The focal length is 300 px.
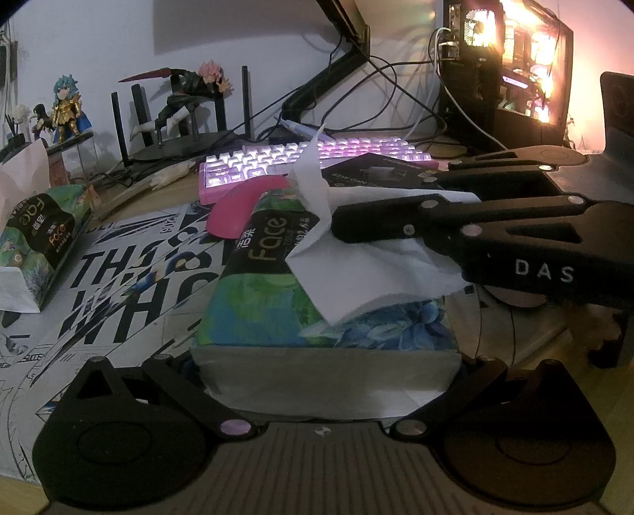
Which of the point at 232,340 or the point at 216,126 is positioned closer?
the point at 232,340

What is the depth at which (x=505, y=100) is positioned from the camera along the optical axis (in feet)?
2.151

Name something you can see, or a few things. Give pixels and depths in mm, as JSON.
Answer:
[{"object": "lit pink keyboard", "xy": [281, 157], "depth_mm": 343}, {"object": "green-and-blue tissue pack", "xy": [317, 313], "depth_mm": 101}, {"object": "pink mouse", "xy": [241, 209], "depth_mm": 236}]

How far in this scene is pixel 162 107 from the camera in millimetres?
460

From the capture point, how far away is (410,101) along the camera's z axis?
610 millimetres

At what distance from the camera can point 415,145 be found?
52.6 centimetres

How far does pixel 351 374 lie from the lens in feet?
0.314

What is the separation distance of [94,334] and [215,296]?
0.122 meters

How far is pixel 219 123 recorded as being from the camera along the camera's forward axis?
52.1 centimetres

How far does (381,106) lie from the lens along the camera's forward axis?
60.8cm

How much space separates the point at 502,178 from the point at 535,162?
0.028 m

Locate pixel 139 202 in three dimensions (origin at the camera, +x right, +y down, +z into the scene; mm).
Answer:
(-237, -90, 316)

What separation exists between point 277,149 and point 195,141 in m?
0.202

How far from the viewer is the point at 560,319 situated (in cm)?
16.5

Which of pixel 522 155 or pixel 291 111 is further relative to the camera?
pixel 291 111

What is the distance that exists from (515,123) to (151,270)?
73.0cm

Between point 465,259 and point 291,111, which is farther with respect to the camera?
point 291,111

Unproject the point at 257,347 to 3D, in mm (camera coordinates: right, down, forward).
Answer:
(-22, 24, 92)
